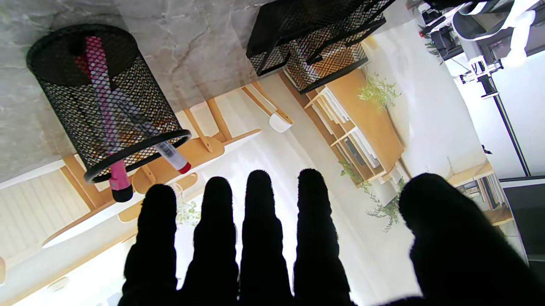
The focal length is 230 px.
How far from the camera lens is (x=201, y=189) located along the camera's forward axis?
430mm

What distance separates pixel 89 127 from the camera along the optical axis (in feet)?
0.566

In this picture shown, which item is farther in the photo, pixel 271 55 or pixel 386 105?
pixel 386 105

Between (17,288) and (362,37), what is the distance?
0.634 meters

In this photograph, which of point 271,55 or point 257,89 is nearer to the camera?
point 271,55

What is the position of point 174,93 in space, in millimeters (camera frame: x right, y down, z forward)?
(-146, -98, 368)

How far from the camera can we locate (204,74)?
1.177ft

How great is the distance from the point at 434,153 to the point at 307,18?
2.222ft

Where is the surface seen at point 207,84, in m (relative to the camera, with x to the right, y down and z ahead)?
(-0.104, -0.123, 0.406)

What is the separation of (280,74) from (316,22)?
28.5 cm

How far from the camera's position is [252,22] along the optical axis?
27.8 cm

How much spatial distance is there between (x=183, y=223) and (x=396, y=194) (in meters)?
0.501

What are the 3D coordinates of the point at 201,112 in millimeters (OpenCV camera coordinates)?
(-137, -89, 487)

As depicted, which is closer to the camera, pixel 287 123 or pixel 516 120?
pixel 287 123

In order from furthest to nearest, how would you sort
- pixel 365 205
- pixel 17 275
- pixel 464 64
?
1. pixel 464 64
2. pixel 365 205
3. pixel 17 275

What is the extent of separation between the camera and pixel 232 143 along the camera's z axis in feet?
1.575

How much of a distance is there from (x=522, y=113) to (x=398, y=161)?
3743 millimetres

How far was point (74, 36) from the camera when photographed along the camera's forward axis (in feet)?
0.526

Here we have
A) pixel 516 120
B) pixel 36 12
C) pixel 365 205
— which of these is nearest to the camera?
pixel 36 12

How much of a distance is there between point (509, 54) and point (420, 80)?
214.6 cm

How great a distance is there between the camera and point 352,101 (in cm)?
63.0

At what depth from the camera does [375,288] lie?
47.6cm

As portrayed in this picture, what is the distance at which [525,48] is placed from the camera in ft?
6.389
